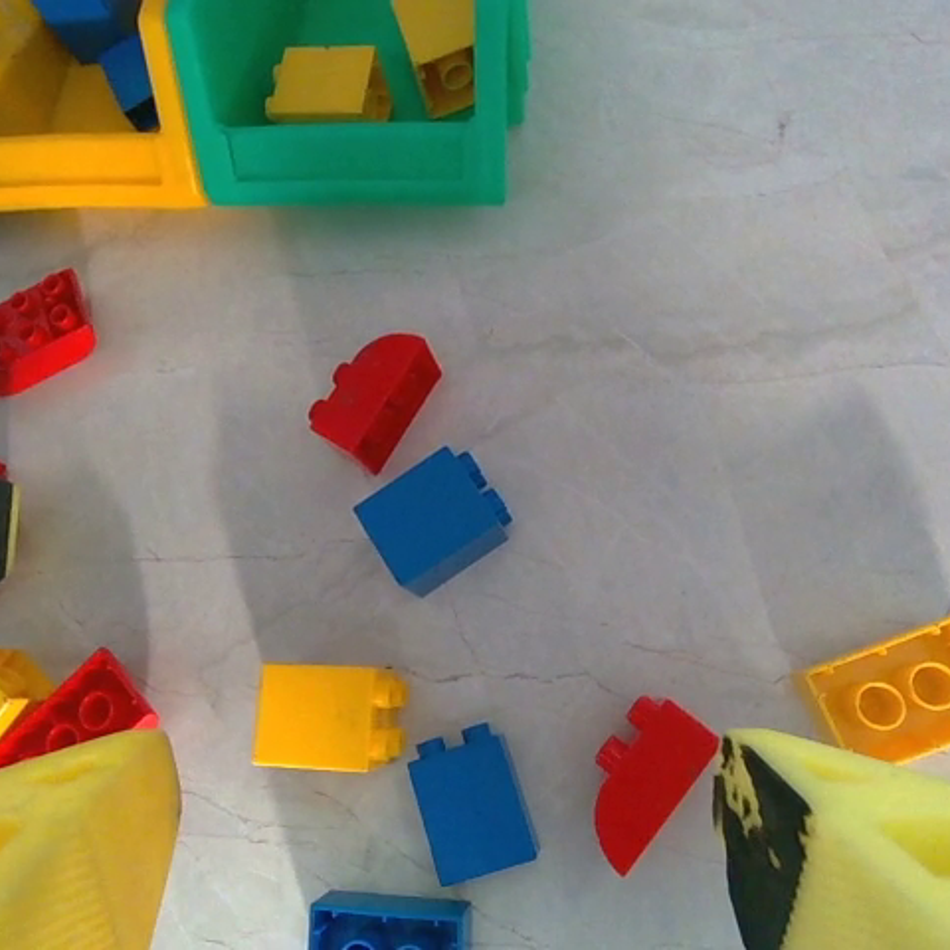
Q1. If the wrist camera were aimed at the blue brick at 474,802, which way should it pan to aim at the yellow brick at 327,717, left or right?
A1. left

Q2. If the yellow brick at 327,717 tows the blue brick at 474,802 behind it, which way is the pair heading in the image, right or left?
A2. left

